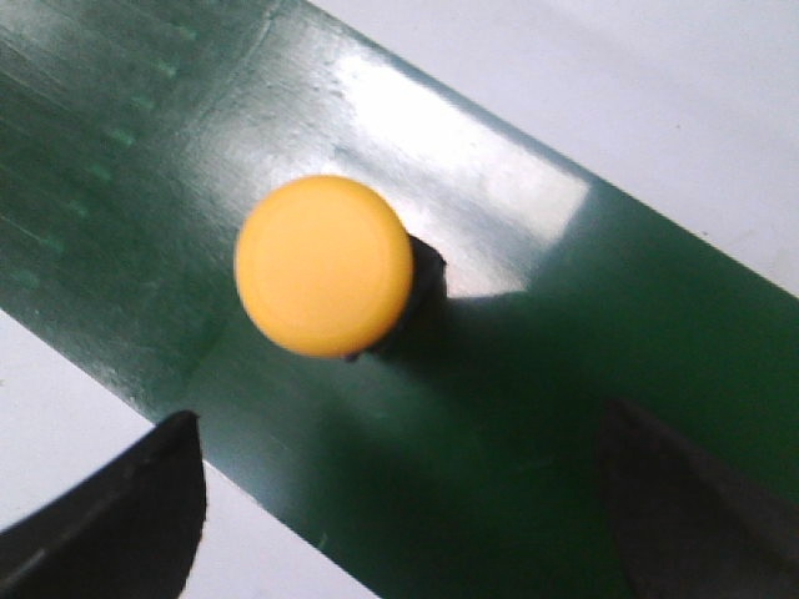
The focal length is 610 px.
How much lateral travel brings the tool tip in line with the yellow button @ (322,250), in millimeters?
16 mm to the left.
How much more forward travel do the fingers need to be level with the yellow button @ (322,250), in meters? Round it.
About 0.01 m.
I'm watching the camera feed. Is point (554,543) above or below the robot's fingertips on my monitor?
Below.
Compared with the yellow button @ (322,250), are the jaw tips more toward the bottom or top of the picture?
Bottom.
